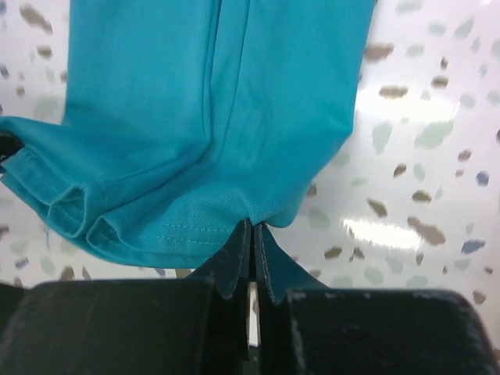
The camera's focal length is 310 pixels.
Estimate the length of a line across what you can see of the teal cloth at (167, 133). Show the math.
Real span: about 22.1 cm
Edge pixels: (15, 133), (349, 133)
Apparent span = 349 - 15 = 334 px
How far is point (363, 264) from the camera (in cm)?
23.3
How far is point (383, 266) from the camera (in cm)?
23.1
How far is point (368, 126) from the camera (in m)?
0.219
